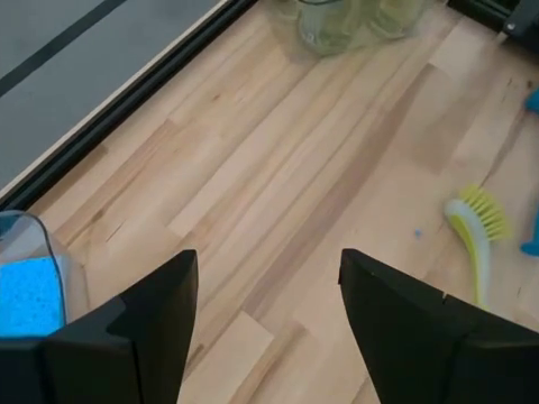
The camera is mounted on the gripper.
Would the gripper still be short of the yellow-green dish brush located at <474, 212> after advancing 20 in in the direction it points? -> Nope
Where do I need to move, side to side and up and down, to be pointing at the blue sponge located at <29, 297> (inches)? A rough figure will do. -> Left: 8 in and down: 6 in
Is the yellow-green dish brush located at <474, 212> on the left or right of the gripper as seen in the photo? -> Right
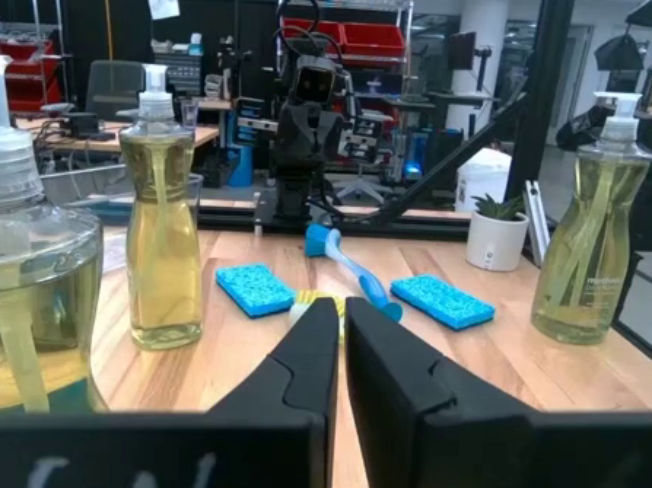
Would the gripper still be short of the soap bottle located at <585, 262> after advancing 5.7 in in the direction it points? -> Yep
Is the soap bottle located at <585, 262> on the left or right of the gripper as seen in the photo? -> Right
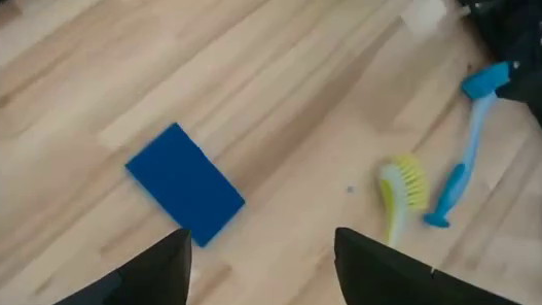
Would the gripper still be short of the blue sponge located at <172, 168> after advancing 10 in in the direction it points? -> Nope
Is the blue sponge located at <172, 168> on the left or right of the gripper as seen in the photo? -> Left
